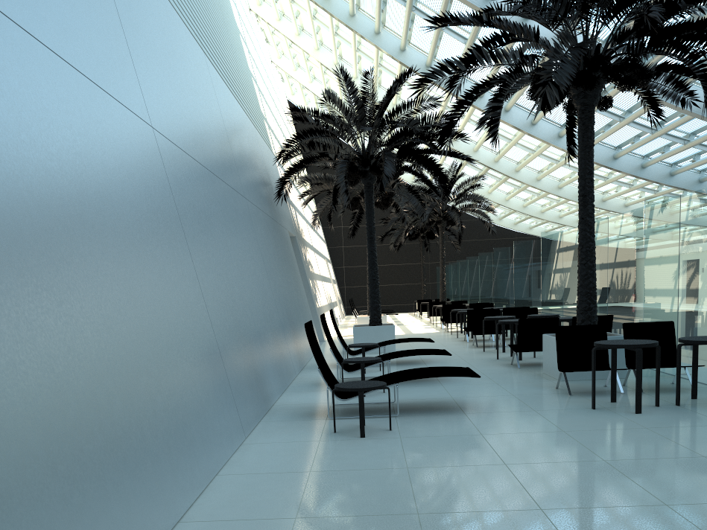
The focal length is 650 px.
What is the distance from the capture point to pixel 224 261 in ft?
27.3

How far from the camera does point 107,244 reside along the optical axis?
4.55 meters

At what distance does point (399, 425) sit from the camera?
7006mm

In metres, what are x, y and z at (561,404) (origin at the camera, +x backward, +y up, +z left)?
(-7.82, -1.70, -2.55)

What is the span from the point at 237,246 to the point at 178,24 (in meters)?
3.34

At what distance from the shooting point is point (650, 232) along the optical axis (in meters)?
9.75

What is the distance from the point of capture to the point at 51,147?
164 inches

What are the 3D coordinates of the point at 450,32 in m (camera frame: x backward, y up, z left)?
(-19.26, 6.26, -2.65)

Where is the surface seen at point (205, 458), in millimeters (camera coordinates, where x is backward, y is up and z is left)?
(-5131, -1575, 1219)

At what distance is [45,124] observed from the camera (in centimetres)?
419

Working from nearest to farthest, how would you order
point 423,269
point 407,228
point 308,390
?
point 308,390, point 407,228, point 423,269

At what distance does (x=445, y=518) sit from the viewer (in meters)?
4.02

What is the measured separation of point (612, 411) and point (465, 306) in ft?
55.9

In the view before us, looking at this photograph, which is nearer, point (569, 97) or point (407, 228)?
point (569, 97)

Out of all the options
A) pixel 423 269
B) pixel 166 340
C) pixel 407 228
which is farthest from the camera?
pixel 423 269

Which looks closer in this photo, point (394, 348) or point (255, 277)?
point (255, 277)

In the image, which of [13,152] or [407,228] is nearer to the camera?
[13,152]

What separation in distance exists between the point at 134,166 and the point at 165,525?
3.15 m

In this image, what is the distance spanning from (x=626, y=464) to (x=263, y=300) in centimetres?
659

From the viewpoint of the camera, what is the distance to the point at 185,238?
6748 millimetres

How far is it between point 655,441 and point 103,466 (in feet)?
15.8

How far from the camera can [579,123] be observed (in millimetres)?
10442

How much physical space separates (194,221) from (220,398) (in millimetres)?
2166
